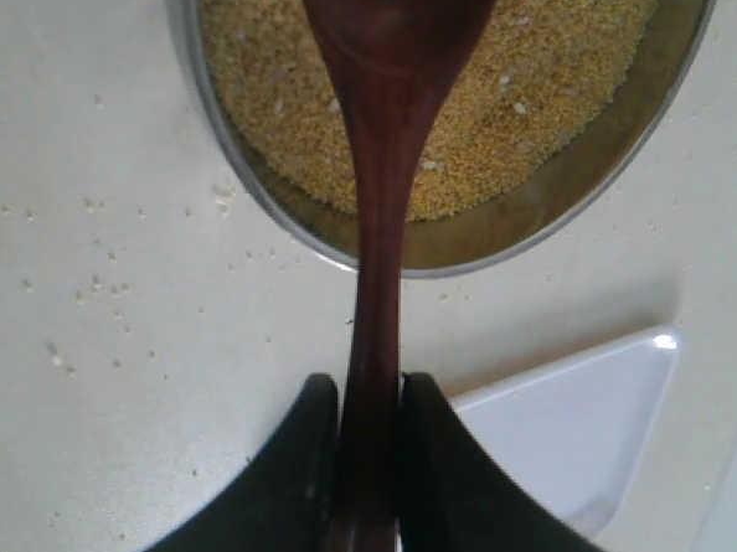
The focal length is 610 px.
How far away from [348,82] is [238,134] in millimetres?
40

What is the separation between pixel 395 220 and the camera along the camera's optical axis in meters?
0.10

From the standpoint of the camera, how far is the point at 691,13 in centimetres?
16.2

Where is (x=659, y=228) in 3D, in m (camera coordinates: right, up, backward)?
(0.152, 0.025, -0.321)

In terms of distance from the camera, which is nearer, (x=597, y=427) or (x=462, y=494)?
(x=462, y=494)

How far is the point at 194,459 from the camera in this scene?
24.3 cm

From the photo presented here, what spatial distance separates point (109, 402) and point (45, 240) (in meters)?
0.07

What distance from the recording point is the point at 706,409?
0.47 m

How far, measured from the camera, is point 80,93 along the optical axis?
0.16 metres

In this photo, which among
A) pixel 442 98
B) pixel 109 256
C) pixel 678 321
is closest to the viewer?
pixel 442 98

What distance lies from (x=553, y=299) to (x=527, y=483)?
0.14 metres

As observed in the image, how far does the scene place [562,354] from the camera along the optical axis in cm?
33.5

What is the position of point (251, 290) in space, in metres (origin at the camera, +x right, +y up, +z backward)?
(-0.041, -0.005, -0.216)

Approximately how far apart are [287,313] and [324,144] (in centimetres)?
9.2

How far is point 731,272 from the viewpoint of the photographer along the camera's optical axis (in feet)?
1.25

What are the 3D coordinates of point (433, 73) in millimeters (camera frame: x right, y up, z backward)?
(11, 35, -106)

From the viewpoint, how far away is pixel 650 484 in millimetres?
490

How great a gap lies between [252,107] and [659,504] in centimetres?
52.0

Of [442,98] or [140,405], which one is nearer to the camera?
[442,98]

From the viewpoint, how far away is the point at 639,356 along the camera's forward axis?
0.37 metres

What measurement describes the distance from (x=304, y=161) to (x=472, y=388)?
192 mm

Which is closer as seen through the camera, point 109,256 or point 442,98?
point 442,98

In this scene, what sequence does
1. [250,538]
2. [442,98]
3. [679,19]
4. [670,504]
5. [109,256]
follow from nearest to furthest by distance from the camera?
[250,538]
[442,98]
[679,19]
[109,256]
[670,504]
